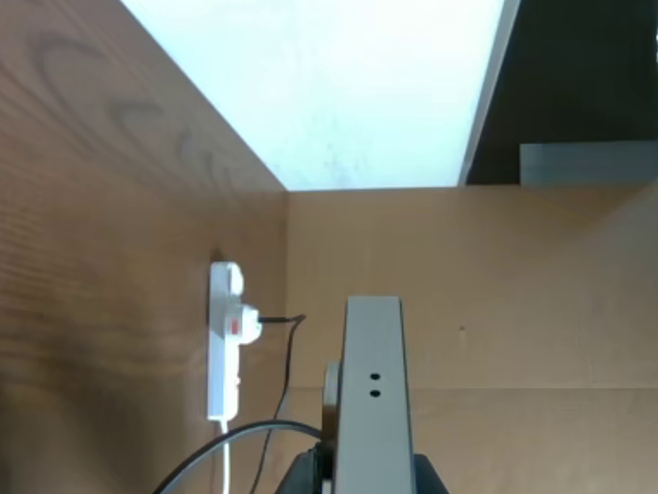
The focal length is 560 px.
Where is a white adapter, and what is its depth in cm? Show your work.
Pixel: (231, 316)
Opposite edges: (234, 264), (234, 416)
Size in pixels = 416 - 264 = 152 px
Physical size ~ 20.5 cm
Distance = focal length * physical size / size in pixels = 560 * 20.5 / 152 = 75.5 cm
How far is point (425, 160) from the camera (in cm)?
99.4
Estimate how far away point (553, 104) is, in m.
1.041
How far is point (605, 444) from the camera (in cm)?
106.6
